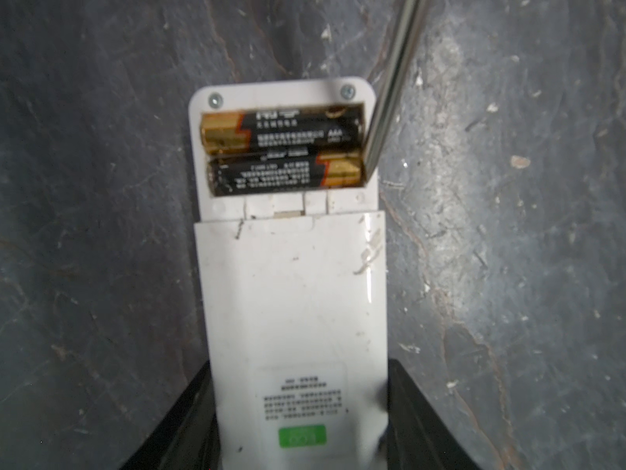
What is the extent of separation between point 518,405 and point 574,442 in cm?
2.7

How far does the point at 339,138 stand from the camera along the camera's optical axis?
73 mm

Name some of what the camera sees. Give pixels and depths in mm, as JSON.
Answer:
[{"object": "white remote control", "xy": [288, 285], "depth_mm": 76}]

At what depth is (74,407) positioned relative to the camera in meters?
0.10

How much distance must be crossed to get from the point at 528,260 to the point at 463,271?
2.3 cm

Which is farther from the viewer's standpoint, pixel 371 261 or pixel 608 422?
pixel 608 422

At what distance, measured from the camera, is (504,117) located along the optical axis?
0.288 ft

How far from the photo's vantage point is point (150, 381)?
3.89 inches

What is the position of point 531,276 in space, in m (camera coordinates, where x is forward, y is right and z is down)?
(0.096, 0.077, 0.014)

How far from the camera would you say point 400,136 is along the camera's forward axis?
88mm

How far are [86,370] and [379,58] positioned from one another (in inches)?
5.82

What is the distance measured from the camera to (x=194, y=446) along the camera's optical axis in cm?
6.8

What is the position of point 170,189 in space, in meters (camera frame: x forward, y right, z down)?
(0.088, -0.049, -0.015)

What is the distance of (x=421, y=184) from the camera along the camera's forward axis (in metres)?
0.09

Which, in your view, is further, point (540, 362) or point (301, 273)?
point (540, 362)

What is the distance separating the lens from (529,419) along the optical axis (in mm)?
105

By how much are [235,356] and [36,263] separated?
0.266 ft
